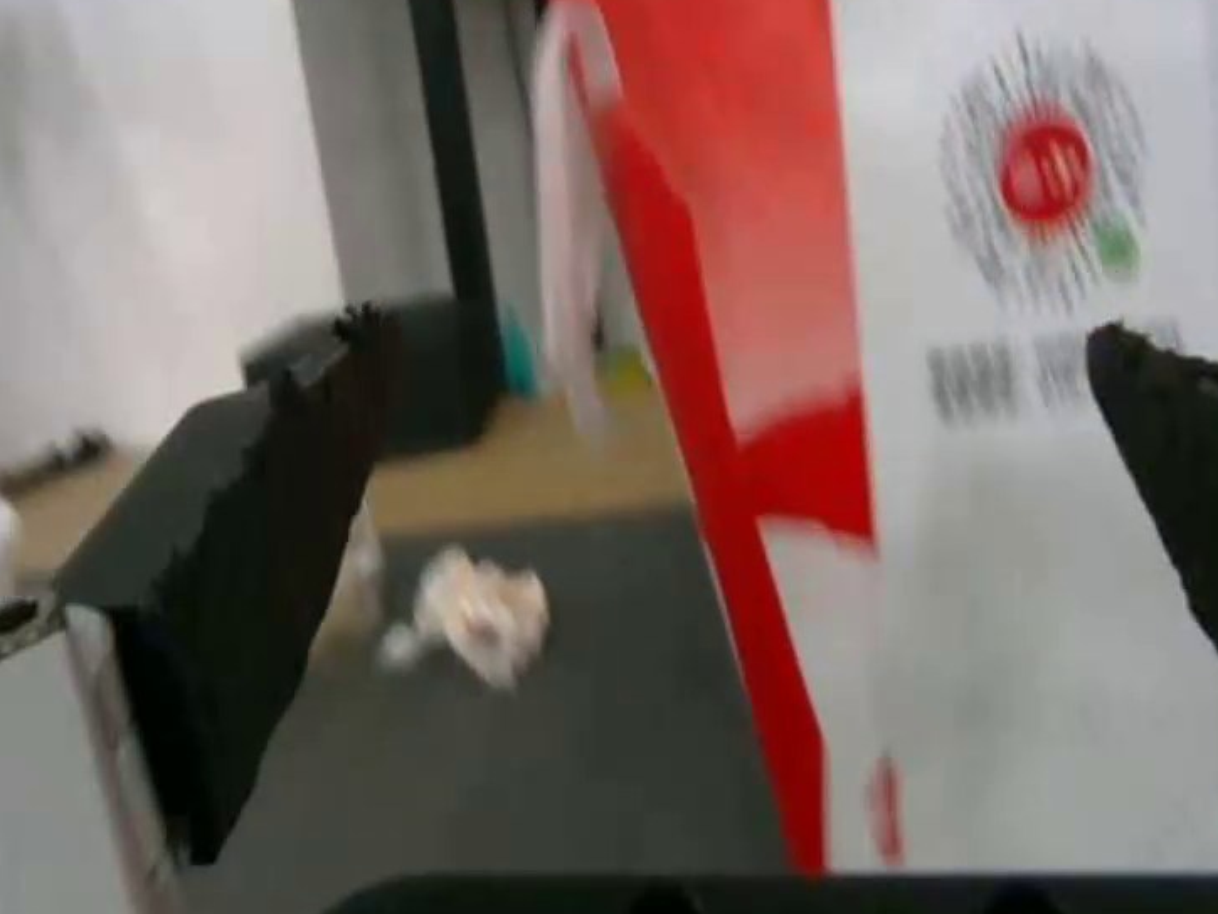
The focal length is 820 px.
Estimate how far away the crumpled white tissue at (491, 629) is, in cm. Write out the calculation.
True size ≈ 7.9 cm
Edges: (412, 604), (542, 645)
Size in the image = √((542 − 412)² + (645 − 604)²) = 136 px
Depth = focal length × true size ÷ size in the image = 820 × 7.9 ÷ 136 = 47.6 cm
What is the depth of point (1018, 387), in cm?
19.6
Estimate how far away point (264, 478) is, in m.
0.093
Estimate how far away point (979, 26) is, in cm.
18.7
